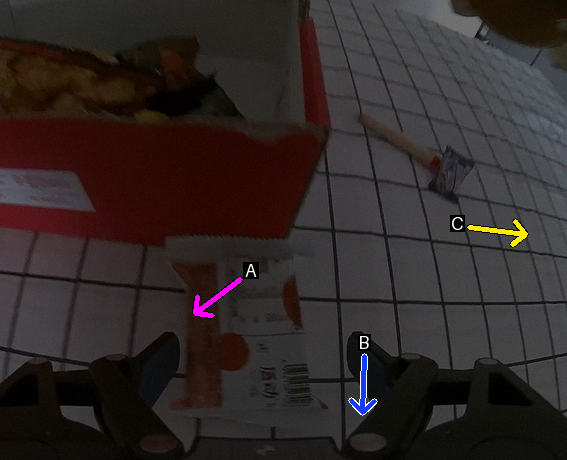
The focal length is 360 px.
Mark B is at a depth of 17.1 centimetres.
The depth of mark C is 26.9 centimetres.
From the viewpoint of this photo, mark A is 17.5 centimetres away.
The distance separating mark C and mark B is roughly 22.2 centimetres.
